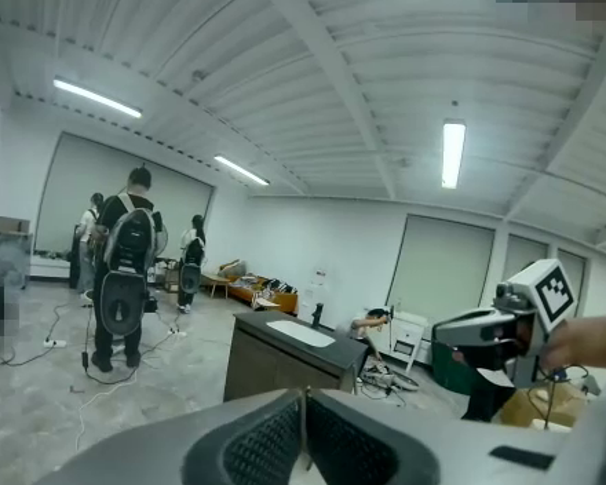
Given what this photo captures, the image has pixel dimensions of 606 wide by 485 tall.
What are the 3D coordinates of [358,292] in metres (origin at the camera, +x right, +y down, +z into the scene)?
(1.057, 0.928, 3.733)

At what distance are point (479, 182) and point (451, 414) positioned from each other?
3004 mm

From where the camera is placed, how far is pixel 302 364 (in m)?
0.98

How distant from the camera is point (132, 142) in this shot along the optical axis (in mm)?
3295

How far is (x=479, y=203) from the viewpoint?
280.3 cm

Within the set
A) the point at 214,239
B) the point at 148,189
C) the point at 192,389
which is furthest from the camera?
the point at 214,239

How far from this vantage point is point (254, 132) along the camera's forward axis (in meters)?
2.99

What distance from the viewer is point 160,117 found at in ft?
9.21

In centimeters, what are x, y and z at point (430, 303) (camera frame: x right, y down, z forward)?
(218.1, 97.5, 308.6)

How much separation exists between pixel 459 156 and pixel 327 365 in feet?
7.02

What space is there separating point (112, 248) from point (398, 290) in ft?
12.66

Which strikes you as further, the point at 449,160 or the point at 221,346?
the point at 221,346

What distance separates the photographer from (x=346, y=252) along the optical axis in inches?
159.27

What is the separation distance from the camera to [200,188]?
4797 millimetres

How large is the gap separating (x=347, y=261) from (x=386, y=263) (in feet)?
2.44

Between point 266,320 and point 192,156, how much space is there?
4366mm

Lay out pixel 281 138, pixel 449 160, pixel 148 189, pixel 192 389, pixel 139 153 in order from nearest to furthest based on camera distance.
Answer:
pixel 192 389 → pixel 148 189 → pixel 449 160 → pixel 281 138 → pixel 139 153

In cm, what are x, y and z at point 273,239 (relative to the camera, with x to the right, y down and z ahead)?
(-71.6, -9.3, 503.2)

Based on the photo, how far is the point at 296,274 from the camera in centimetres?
450.0

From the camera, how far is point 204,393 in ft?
4.22

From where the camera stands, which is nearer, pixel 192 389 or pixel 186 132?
pixel 192 389

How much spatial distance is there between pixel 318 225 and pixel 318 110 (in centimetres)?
251.1
